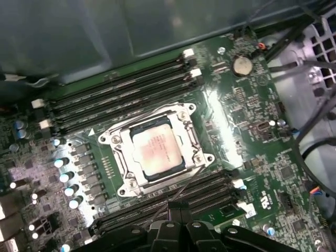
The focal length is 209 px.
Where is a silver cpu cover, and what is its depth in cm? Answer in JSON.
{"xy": [124, 158], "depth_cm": 20.3}
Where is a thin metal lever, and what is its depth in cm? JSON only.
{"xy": [184, 187], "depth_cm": 21.0}
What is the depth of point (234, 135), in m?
0.22
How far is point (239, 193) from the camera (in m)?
0.20
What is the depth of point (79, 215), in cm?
20.1
